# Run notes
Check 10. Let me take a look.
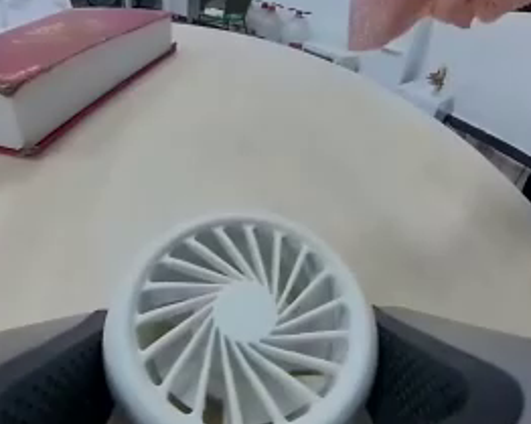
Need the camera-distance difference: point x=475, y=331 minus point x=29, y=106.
-88 millimeters.
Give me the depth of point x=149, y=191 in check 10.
163 millimeters.
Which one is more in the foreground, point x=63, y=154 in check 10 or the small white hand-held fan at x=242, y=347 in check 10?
The small white hand-held fan at x=242, y=347 in check 10.
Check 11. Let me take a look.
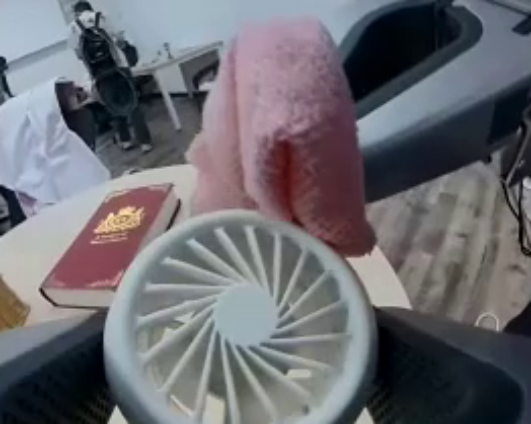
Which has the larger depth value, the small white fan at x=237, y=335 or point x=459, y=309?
Point x=459, y=309.
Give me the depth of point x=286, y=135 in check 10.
230 millimeters.
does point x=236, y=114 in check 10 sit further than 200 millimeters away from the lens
Yes.
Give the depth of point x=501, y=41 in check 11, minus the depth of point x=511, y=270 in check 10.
-75 millimeters.
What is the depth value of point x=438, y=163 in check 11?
93 millimeters.
